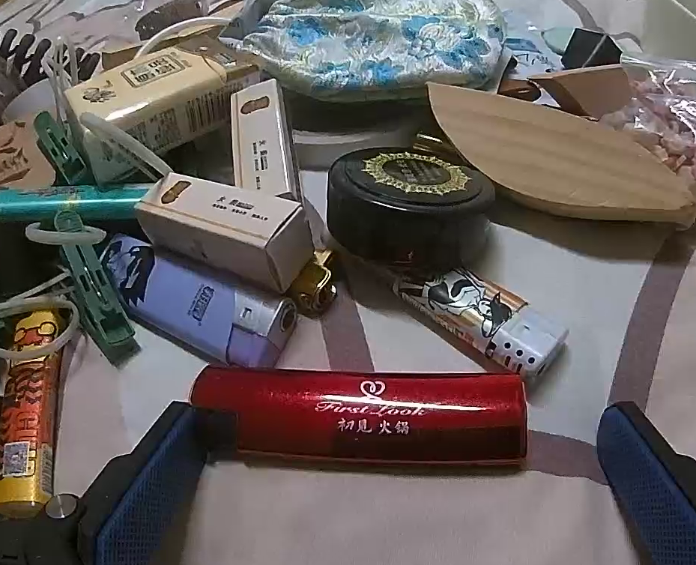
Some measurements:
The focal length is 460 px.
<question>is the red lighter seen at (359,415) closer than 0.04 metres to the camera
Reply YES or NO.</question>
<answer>NO.</answer>
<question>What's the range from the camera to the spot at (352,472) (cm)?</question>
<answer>About 10.0 centimetres.</answer>
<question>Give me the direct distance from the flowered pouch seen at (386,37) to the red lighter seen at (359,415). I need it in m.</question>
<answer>It comes to 0.142 metres.</answer>
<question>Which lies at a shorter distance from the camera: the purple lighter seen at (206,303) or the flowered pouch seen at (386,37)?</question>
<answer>The purple lighter.</answer>
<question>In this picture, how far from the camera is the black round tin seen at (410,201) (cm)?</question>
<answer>The black round tin seen at (410,201) sits about 11.5 centimetres away.</answer>
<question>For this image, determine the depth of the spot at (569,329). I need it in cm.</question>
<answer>Around 11.3 centimetres.</answer>
